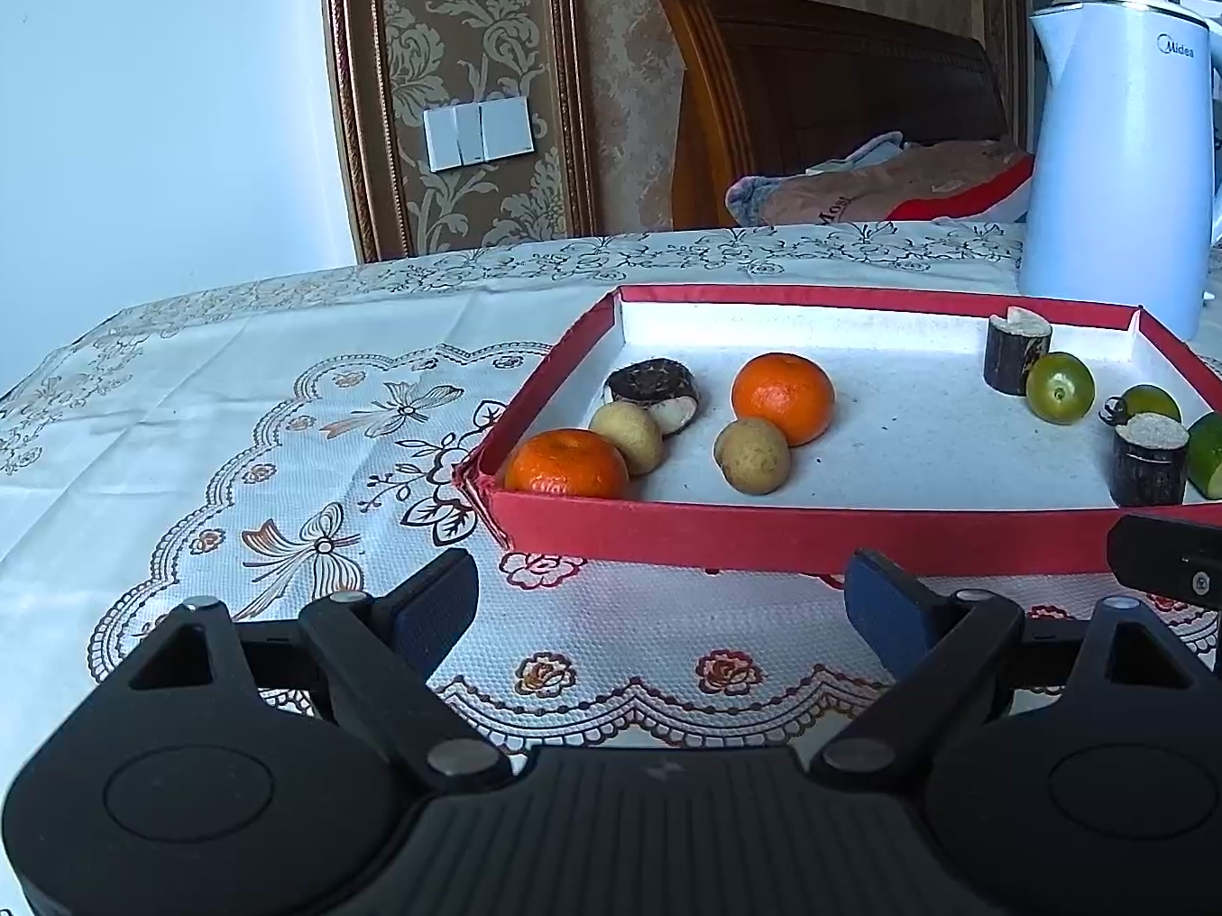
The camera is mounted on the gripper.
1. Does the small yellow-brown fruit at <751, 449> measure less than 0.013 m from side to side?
no
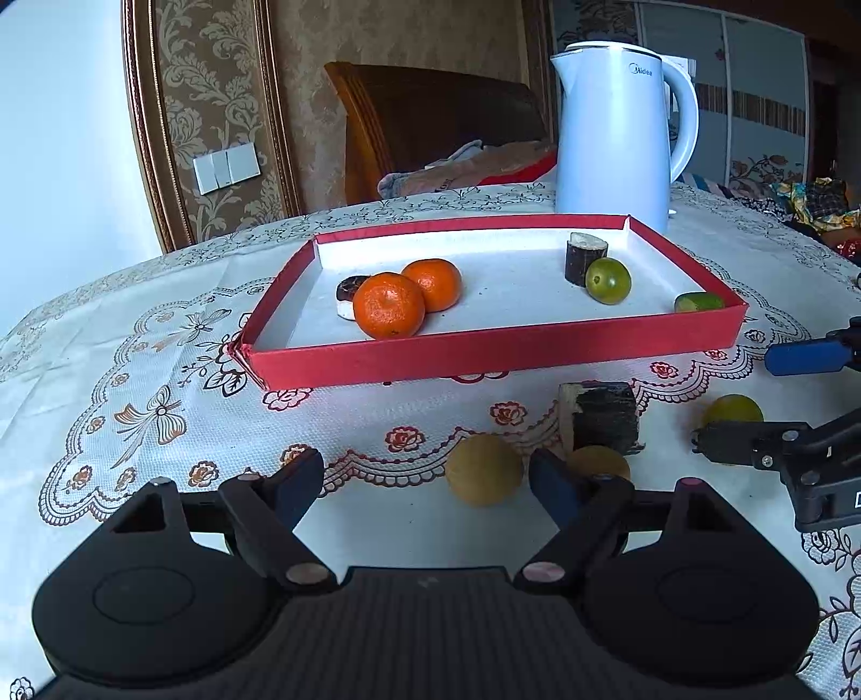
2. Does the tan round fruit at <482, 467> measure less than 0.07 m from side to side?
yes
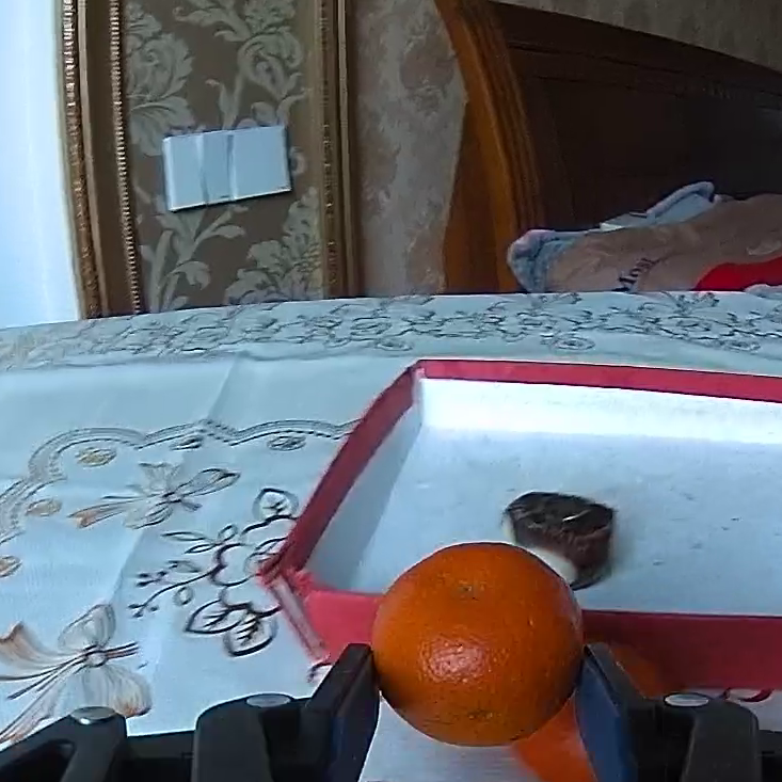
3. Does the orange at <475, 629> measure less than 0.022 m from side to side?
no
